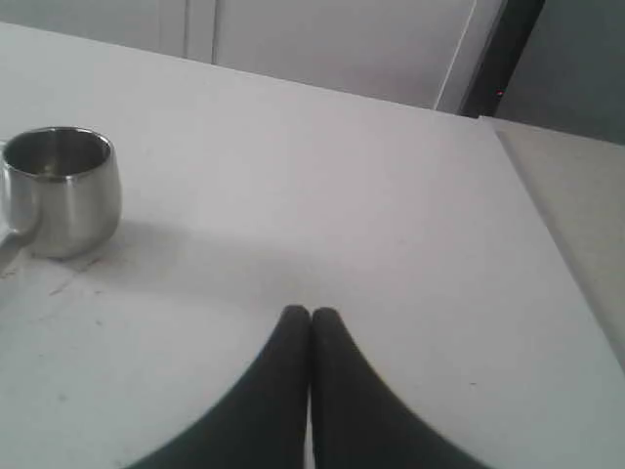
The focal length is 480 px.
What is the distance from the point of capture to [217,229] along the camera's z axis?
1.418 ft

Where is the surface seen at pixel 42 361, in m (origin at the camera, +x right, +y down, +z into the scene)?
(-0.163, 0.090, 0.295)

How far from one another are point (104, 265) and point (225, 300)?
0.096 meters

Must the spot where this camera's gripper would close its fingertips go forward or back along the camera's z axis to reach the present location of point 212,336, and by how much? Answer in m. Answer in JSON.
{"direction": "forward", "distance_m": 0.217}

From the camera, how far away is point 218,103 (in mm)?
653

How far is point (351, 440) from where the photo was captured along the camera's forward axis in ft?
0.211

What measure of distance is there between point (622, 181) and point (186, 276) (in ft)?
2.098

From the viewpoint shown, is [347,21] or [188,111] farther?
[347,21]

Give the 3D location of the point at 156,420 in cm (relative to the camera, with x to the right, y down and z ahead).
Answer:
(-8.9, 12.1, 28.1)

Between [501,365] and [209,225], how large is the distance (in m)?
0.267

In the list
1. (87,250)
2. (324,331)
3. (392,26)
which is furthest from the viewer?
(392,26)

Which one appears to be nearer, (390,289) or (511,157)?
(390,289)

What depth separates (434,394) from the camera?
336mm

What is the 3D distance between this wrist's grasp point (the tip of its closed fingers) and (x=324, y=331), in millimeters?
20

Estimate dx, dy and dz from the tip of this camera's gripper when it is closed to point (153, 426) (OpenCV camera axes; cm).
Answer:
(-9.0, 9.1, 15.8)

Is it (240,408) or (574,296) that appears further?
(574,296)

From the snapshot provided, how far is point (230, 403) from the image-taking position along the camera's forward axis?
7.7 cm

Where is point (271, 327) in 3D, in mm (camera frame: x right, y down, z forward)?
(-29, 85, 354)

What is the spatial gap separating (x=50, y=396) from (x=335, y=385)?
262mm

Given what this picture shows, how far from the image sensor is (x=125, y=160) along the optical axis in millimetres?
493

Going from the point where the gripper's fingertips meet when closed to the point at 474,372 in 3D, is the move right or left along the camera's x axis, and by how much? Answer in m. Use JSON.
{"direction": "right", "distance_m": 0.121}

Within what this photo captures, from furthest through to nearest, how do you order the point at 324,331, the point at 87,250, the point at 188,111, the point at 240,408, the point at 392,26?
1. the point at 392,26
2. the point at 188,111
3. the point at 87,250
4. the point at 324,331
5. the point at 240,408

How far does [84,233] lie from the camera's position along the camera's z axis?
35.7 cm

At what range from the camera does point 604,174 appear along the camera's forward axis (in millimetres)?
705

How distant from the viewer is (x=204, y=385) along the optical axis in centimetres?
30.6

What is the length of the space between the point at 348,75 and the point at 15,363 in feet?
2.236

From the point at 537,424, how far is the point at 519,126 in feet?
1.906
